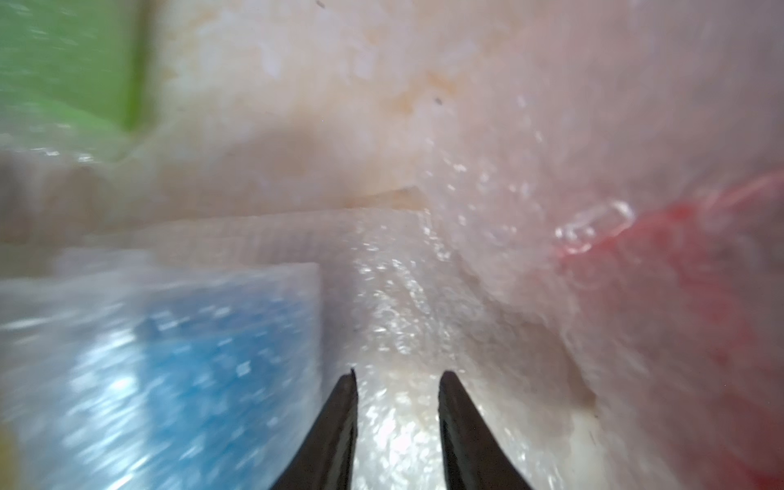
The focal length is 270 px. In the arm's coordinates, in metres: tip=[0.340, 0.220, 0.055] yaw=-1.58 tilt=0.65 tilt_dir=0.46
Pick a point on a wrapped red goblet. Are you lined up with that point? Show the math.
Wrapped red goblet: pixel (700, 317)
Spot straight below the gripper: (422, 362)
Error right in the picture: about 0.106 m
Error up in the picture: about 0.026 m
Picture right, in the arm's axes = (cos(yaw), sin(yaw)) = (cos(-1.58), sin(-1.58)) = (-0.009, -1.000)
Picture up, in the arm's axes = (-sin(yaw), cos(yaw)) = (1.000, -0.009)
Move = error right * picture right + error up * picture up = 0.106 * (-0.009, -1.000) + 0.026 * (1.000, -0.009) = (0.025, -0.106) m
New position = tip + move = (0.340, 0.220) + (0.025, -0.106) = (0.365, 0.114) m
Length of the move = sqrt(0.025^2 + (-0.106)^2) = 0.109 m
Lined up (within 0.02 m)? 0.109 >= 0.02, so no
